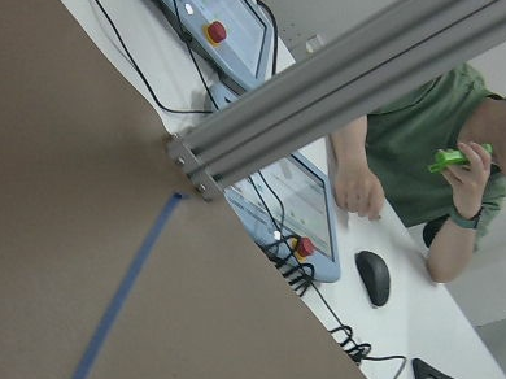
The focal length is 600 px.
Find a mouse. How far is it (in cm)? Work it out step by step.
Pixel: (371, 268)
Opposite edges: (364, 251), (386, 300)
Span in pixels = √((386 − 364)² + (300 − 251)²) = 54 px
Real span ≈ 10.1 cm
Depth = focal length × real span / span in pixels = 600 × 10.1 / 54 = 112.2 cm
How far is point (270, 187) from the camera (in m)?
0.89
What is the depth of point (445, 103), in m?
1.35
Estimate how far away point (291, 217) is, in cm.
90.5
